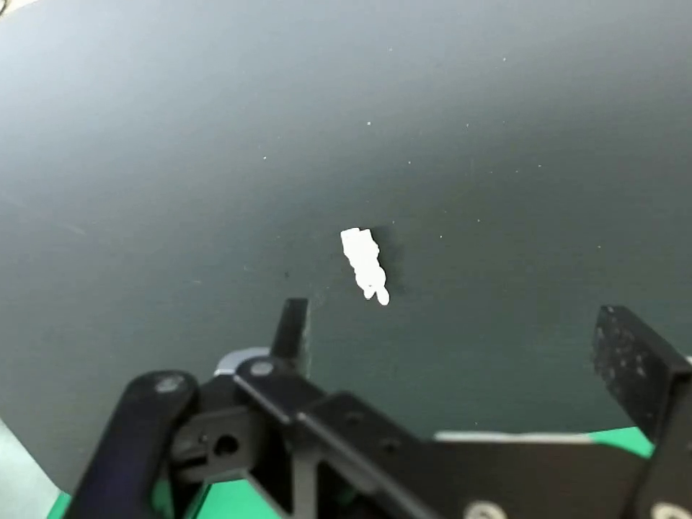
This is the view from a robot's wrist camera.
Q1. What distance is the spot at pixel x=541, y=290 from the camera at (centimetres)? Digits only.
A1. 62.6

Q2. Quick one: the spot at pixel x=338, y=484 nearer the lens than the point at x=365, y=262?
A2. Yes.

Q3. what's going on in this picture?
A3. a black gripper is held over a dark surface with a small white figurine-like object lying on it, and some green shows at the bottom edge.

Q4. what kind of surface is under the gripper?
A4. a smooth, dark grey surface with small specks

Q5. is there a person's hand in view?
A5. no, there isn't

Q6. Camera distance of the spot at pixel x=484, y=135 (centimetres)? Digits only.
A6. 54.7

